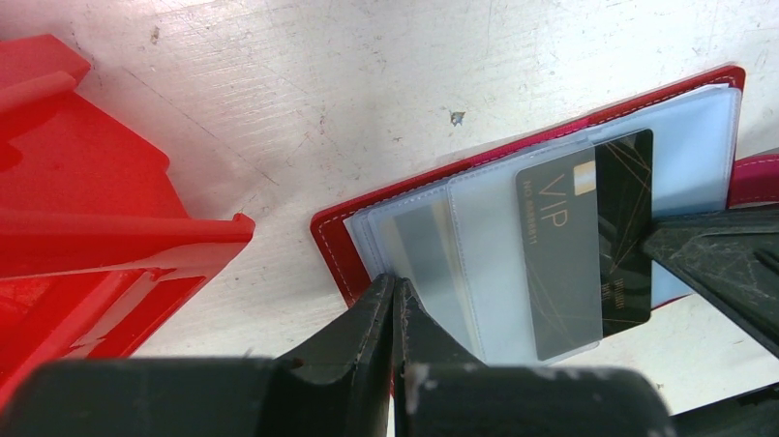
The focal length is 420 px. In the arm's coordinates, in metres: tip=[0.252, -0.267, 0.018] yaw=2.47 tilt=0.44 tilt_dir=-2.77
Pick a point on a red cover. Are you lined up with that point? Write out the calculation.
Red cover: pixel (329, 231)
Spot straight below the gripper: (388, 268)
Gap right in the picture ≈ -0.020 m
Gap up in the picture ≈ 0.019 m
Picture right, in the arm's axes = (cos(yaw), sin(yaw)) = (cos(2.47), sin(2.47)) = (-0.783, 0.622)
Picture up, in the arm's axes = (-sin(yaw), cos(yaw)) = (-0.622, -0.783)
Move = gap right * picture right + gap up * picture up = -0.020 * (-0.783, 0.622) + 0.019 * (-0.622, -0.783) = (0.004, -0.027) m
Goal = tip + move = (0.252, -0.267) + (0.004, -0.027) = (0.256, -0.294) m
Length of the move = sqrt(0.004^2 + (-0.027)^2) = 0.027 m
Lined up (within 0.02 m)? 0.027 >= 0.02, so no
